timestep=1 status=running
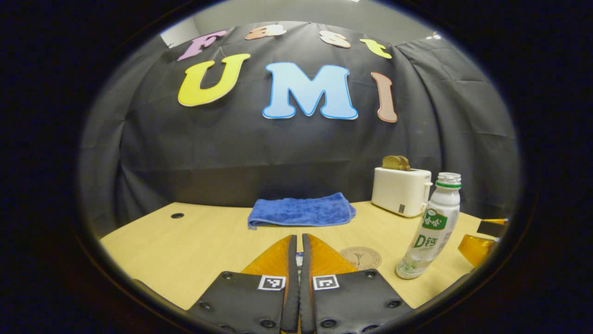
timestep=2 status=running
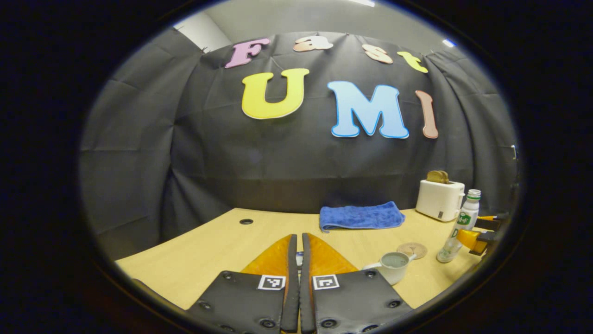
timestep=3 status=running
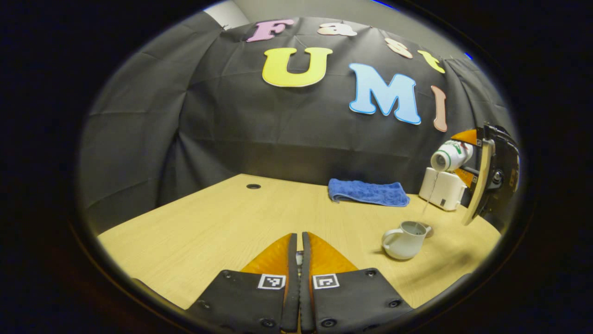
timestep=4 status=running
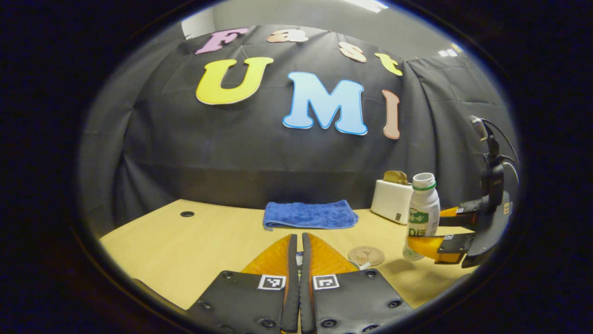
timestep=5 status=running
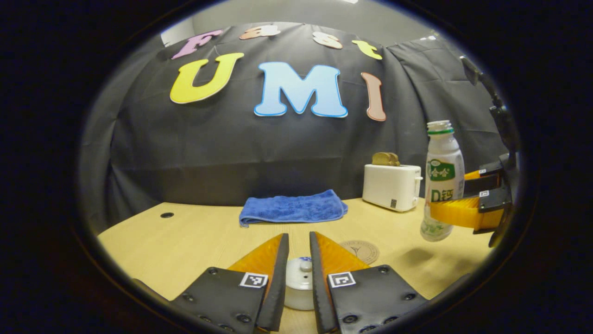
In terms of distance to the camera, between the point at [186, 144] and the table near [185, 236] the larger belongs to the point at [186, 144].
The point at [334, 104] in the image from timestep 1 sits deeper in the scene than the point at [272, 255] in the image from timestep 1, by 18.0 inches.
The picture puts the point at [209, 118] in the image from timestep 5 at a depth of 19.2 inches.
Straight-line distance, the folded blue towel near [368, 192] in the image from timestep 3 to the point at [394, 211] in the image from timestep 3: 5.8 inches.
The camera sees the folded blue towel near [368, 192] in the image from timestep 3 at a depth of 21.4 inches.
